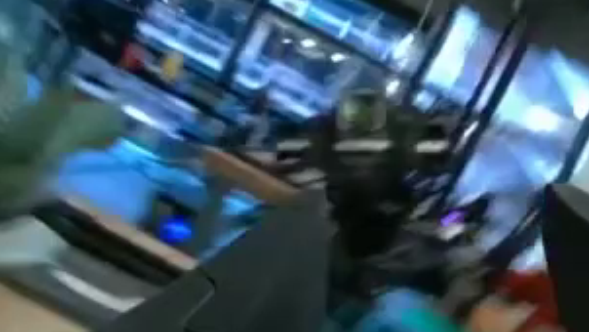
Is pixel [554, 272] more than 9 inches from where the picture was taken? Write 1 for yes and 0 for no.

0

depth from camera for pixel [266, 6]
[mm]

4721 millimeters

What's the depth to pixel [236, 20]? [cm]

473.2 centimeters

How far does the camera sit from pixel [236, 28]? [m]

4.736 meters

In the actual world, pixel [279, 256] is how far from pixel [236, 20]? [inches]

188.9 inches

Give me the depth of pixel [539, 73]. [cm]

460.7 centimeters

